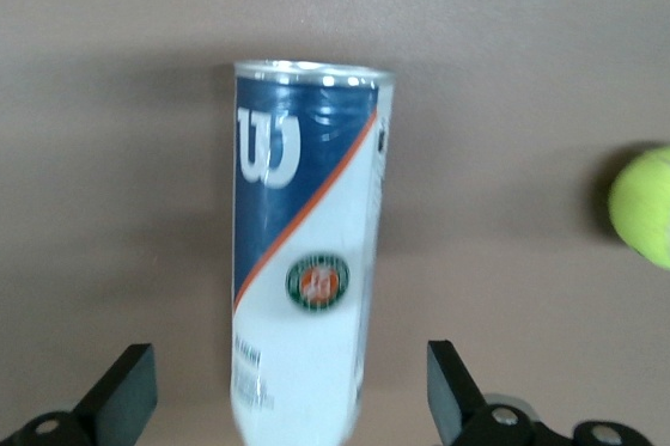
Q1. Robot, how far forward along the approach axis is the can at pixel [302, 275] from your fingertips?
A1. 0.050 meters

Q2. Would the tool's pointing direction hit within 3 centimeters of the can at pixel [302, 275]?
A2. yes

